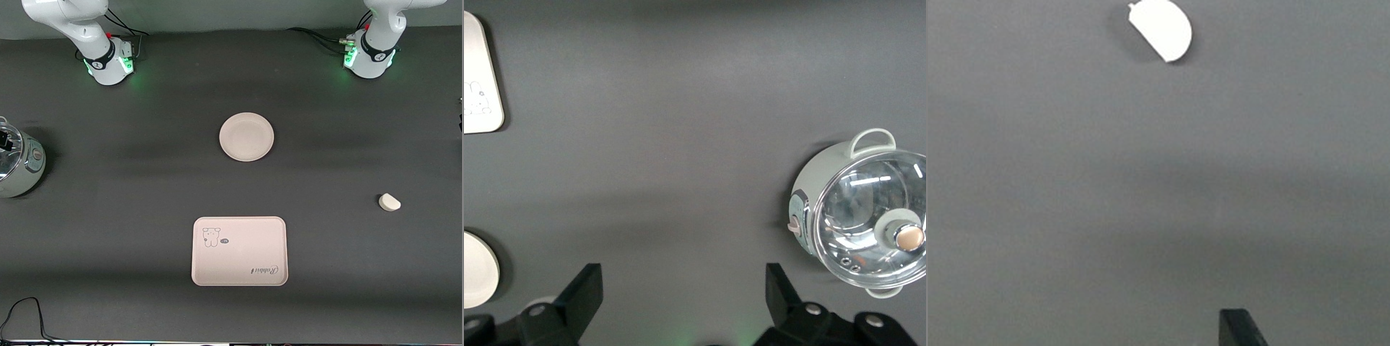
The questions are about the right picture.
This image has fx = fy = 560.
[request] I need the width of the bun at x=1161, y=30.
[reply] 0.046 metres.
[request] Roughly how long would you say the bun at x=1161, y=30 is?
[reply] 0.065 metres.
